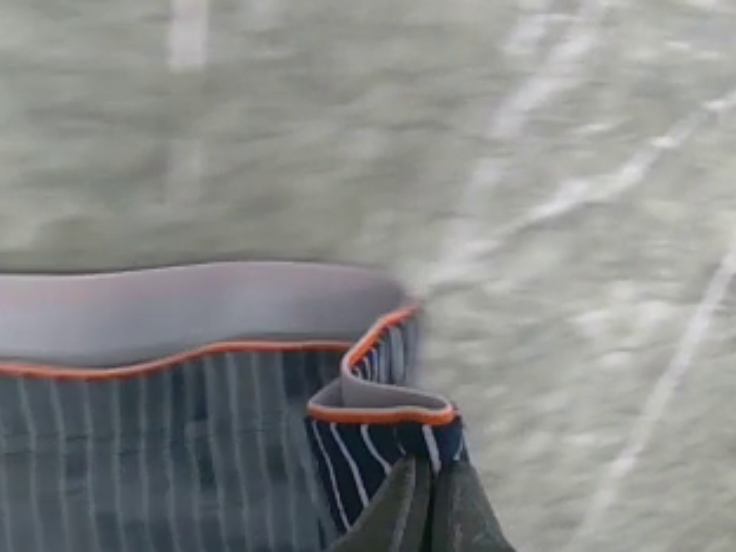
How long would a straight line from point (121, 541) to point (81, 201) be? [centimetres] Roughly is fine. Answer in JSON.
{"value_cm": 9}

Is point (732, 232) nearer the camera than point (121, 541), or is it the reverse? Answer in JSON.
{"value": "point (121, 541)"}

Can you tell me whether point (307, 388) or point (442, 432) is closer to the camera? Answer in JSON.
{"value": "point (442, 432)"}

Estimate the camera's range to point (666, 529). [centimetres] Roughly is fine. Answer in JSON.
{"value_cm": 33}

